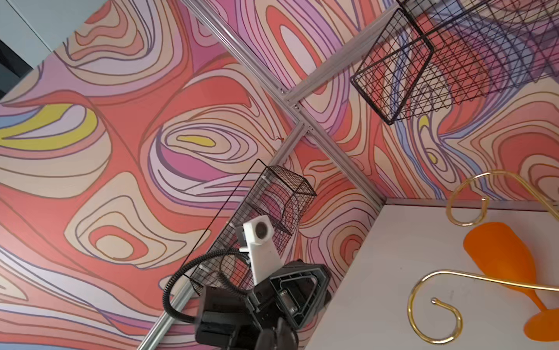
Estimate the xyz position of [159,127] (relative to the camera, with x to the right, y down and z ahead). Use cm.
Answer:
(-31.2, -11.2, 67.6)

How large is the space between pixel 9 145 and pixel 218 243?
50.0 cm

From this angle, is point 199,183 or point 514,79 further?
point 199,183

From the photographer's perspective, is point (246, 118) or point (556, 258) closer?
point (556, 258)

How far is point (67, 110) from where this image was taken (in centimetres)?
60.0

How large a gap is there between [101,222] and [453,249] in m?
0.84

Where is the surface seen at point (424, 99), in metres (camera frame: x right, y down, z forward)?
(0.301, -0.145, 0.559)

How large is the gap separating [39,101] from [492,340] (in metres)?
1.00

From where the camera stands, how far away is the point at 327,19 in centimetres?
55.9

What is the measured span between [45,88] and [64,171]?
0.577ft

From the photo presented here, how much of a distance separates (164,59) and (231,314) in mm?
617

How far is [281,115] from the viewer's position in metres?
0.82

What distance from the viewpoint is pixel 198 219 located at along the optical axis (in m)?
0.70

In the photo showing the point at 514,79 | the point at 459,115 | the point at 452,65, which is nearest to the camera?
the point at 514,79

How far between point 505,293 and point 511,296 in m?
0.01

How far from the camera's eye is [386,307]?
24.85 inches

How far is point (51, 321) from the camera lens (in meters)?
0.56

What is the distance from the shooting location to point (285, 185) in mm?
790

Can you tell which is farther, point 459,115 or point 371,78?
point 371,78

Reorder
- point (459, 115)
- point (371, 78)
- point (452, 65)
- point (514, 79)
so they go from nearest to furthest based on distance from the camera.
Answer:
1. point (514, 79)
2. point (452, 65)
3. point (459, 115)
4. point (371, 78)

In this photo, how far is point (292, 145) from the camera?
80.4 centimetres

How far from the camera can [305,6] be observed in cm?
56.8

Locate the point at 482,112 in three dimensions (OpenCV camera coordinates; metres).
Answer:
(0.380, -0.107, 0.505)
